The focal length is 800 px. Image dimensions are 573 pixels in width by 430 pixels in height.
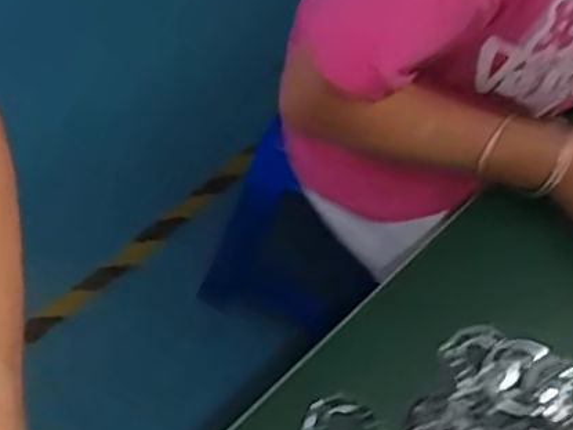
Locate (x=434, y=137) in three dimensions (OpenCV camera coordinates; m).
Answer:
(0.130, -0.068, 0.767)

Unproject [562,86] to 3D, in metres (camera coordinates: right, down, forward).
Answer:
(0.255, -0.118, 0.815)

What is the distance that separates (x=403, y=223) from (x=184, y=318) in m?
0.67

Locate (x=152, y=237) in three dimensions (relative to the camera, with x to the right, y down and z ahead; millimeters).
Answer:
(-267, 45, 1551)

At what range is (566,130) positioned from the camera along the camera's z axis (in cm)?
73.4

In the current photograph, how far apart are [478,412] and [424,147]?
25.5 centimetres

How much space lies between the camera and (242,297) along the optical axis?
4.899ft

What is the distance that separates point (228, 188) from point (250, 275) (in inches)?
6.67

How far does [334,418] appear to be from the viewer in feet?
2.08

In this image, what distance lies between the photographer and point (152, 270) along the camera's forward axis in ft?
5.00

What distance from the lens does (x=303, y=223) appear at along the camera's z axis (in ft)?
4.84

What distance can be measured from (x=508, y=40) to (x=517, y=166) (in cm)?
11.5

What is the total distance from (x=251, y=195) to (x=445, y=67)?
72.7 cm

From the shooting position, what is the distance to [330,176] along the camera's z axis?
96.5cm

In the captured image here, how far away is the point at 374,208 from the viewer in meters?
0.96

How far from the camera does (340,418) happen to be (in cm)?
63.3

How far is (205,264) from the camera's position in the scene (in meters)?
1.52
